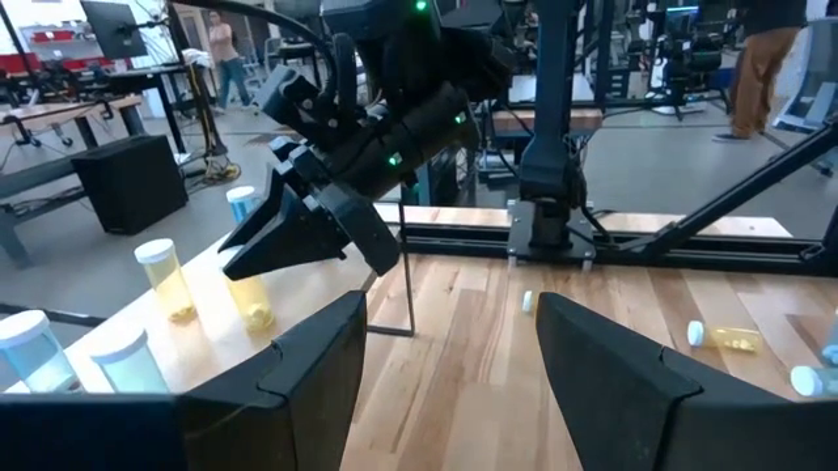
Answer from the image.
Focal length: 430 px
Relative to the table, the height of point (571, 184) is 12 centimeters.
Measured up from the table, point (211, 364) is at 15 centimeters.
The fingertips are 28 centimeters off the table.
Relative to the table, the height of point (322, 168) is 26 centimeters.
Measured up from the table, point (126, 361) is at 20 centimeters.
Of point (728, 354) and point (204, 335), point (728, 354) is lower.
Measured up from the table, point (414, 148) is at 26 centimeters.
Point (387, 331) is 0 centimeters above the table.
